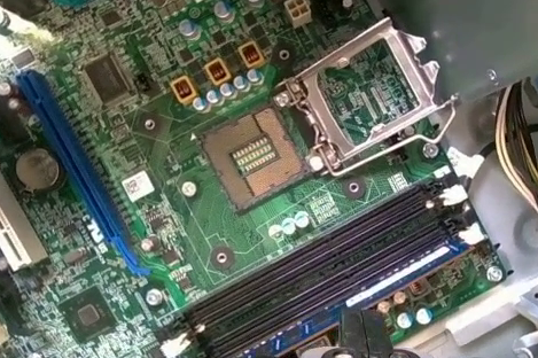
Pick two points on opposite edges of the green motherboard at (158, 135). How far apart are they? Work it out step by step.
Real size ~ 15.8 cm
Opposite edges: (74, 8), (252, 275)
Size in the image = sqrt((252 - 74)**2 + (275 - 8)**2) = 321 px
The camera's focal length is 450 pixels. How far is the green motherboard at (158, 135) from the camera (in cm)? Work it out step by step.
Depth = focal length * real size / size in the image = 450 * 15.8 / 321 = 22.1 cm
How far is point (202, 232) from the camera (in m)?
0.23
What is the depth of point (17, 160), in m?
0.21
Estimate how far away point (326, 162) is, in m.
0.22
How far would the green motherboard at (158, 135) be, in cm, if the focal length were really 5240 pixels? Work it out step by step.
Depth = focal length * real size / size in the image = 5240 * 15.8 / 321 = 257.9 cm
